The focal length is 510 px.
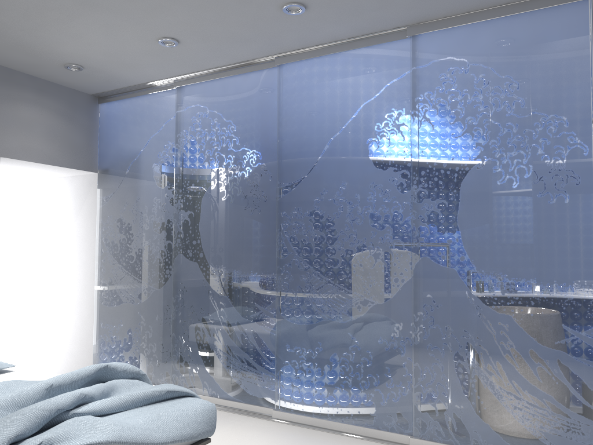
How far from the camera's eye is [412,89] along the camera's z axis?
3.38 m

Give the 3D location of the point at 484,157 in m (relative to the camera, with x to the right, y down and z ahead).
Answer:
(1.15, -0.39, 3.13)

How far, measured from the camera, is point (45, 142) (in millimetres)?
4533

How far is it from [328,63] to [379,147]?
2.49ft

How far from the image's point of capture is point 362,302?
3505 millimetres

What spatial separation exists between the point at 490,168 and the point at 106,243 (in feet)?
11.5

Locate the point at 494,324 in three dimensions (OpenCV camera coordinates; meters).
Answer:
(1.18, 0.61, 3.05)

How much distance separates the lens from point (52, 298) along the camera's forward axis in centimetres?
529

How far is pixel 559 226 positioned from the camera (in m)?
2.91

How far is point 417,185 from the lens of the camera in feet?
10.9

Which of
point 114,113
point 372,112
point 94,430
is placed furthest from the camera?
point 114,113

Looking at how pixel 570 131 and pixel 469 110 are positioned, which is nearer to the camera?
pixel 570 131

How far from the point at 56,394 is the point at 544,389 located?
2654mm

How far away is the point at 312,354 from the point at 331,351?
16 cm

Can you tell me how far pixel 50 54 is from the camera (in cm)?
394

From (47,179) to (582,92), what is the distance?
4.95 metres

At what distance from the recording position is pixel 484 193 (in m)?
3.12

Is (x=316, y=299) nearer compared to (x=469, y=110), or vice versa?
(x=469, y=110)

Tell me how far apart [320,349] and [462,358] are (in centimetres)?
99

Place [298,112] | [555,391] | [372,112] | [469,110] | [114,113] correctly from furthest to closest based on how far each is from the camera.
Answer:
[114,113] → [298,112] → [372,112] → [469,110] → [555,391]

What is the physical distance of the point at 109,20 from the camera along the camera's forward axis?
3.36m

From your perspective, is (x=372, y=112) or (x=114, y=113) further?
(x=114, y=113)

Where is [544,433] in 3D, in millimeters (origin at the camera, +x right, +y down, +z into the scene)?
(1398, 1189, 2893)
